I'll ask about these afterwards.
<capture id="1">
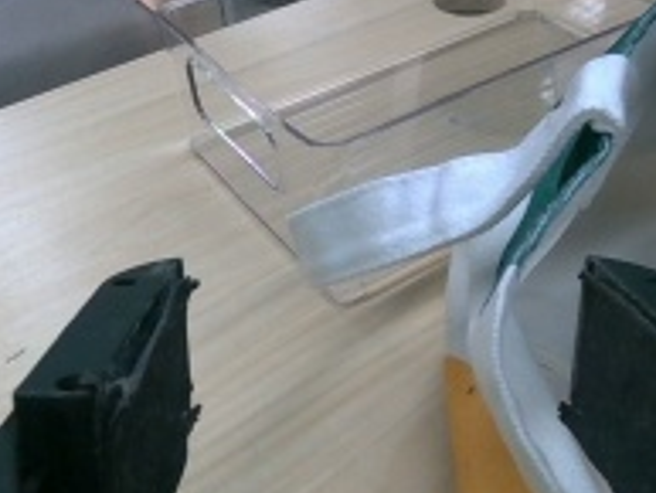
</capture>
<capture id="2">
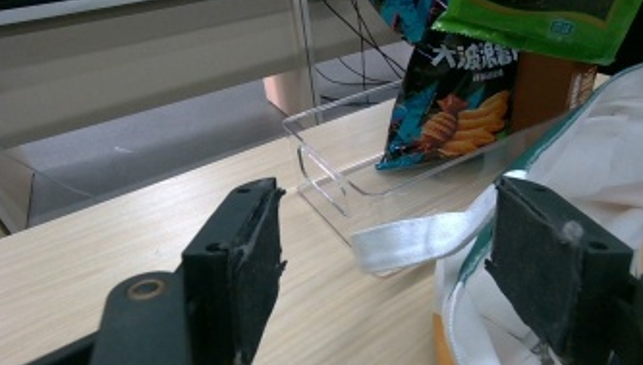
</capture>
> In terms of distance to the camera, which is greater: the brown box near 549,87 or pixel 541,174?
The brown box near 549,87.
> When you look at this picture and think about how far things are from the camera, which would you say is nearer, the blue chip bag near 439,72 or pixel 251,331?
Pixel 251,331.
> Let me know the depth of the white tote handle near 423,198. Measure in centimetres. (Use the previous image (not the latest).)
18.6 cm.
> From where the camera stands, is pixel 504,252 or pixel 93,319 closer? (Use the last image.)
Pixel 504,252.
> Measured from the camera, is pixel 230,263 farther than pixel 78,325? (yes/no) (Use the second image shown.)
No.
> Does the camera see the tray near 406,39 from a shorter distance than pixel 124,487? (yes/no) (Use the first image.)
No.
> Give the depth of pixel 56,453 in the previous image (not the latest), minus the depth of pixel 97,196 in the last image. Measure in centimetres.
-159.2 cm.
